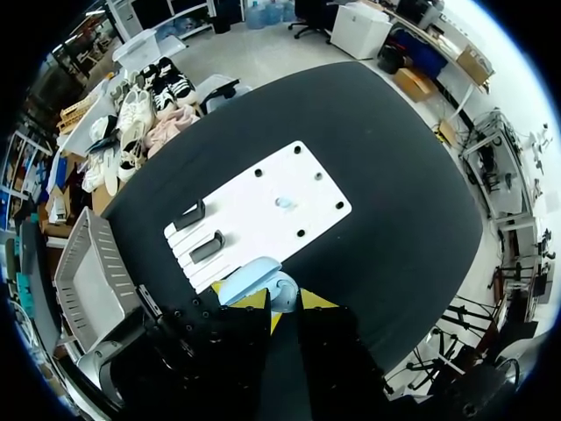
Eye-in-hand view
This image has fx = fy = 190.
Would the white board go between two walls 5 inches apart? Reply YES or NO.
NO
